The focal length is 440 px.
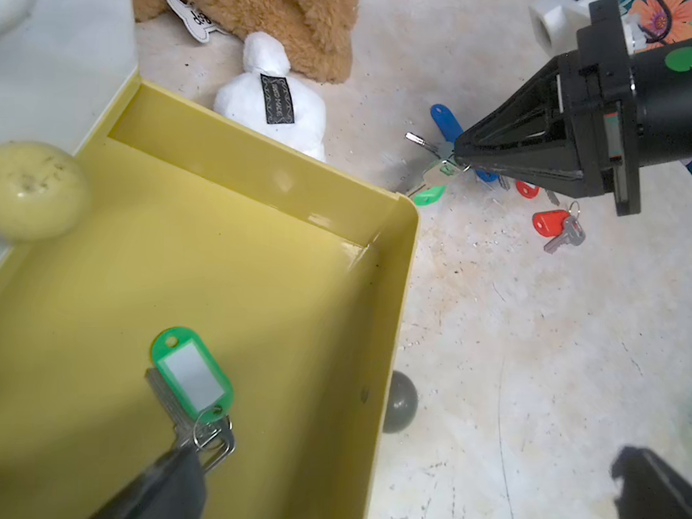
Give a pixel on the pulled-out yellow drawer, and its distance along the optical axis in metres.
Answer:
(392, 301), 0.238 metres

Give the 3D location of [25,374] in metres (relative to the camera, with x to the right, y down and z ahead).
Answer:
(-0.136, 0.046, 0.222)

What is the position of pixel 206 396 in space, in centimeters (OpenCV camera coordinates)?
(-6.4, 6.0, 23.0)

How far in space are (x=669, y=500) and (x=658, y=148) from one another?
0.183m

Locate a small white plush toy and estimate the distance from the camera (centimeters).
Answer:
(276, 111), 27.9 centimeters

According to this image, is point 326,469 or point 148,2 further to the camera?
point 148,2

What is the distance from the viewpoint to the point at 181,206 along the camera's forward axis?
27.1cm

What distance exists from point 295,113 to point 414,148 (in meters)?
0.113

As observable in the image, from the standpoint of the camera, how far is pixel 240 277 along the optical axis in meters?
0.267

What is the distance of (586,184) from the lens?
0.219 m

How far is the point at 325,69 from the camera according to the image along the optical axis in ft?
1.107

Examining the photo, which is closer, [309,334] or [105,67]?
[105,67]

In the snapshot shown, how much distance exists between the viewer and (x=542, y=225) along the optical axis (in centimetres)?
35.8

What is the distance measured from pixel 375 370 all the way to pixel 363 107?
21.4cm

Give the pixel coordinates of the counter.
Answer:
(524, 370)

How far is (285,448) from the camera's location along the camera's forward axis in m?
0.235

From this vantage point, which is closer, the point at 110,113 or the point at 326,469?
the point at 110,113

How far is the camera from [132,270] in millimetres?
252

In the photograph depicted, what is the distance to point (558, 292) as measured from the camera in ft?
1.093

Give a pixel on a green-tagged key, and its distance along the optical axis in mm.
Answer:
(192,379), 231 mm

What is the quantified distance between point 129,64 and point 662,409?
1.314 feet
